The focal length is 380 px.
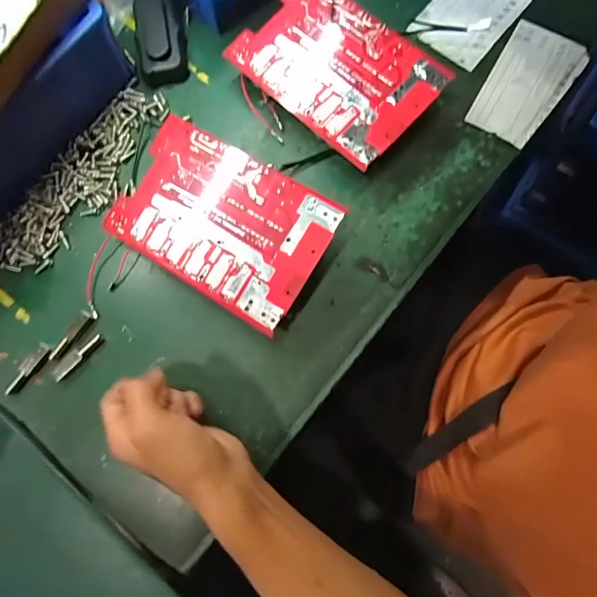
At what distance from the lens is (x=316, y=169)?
39.9 cm

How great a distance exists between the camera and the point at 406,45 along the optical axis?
37.5cm

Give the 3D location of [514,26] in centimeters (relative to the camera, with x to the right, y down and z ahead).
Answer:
(25.0, -31.5, 43.9)

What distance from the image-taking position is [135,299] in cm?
37.0

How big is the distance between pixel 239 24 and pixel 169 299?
13.28 inches

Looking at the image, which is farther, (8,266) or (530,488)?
(8,266)

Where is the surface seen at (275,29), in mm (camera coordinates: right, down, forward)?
(-24, -280, 396)

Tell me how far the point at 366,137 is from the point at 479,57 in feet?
0.627

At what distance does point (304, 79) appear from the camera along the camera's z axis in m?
0.384

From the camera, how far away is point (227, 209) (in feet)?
1.139

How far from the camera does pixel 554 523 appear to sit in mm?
260

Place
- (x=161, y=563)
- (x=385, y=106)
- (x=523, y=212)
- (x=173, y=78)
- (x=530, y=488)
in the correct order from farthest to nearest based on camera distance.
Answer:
1. (x=523, y=212)
2. (x=173, y=78)
3. (x=385, y=106)
4. (x=161, y=563)
5. (x=530, y=488)

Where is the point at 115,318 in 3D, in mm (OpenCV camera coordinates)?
(-177, 20, 367)

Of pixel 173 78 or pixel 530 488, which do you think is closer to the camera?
pixel 530 488

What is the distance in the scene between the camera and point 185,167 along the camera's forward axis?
0.358m

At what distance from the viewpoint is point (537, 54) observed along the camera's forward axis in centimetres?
42.9

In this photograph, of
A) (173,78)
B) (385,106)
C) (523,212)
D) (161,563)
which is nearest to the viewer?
(161,563)

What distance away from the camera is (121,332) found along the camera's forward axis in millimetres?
365

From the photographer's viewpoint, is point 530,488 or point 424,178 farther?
point 424,178

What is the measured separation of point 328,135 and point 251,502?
0.324 m

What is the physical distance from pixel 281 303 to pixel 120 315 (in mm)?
163

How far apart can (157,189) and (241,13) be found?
0.250 metres

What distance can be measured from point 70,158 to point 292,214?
0.813 ft
